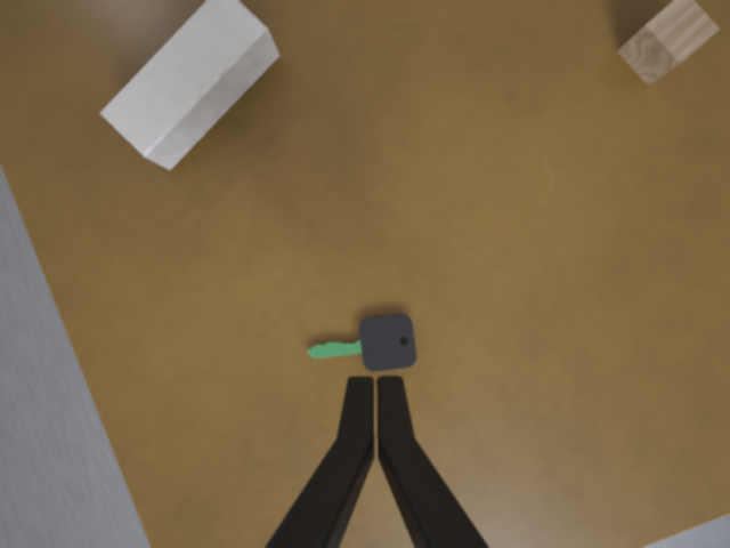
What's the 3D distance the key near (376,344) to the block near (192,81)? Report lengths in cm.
13.9 cm

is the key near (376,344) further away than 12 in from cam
no

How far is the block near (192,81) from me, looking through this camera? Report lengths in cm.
18.6 cm

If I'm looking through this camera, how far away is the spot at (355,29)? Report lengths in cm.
20.9 cm

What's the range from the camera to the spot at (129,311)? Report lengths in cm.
21.1 cm

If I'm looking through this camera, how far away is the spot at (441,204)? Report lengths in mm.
208 mm

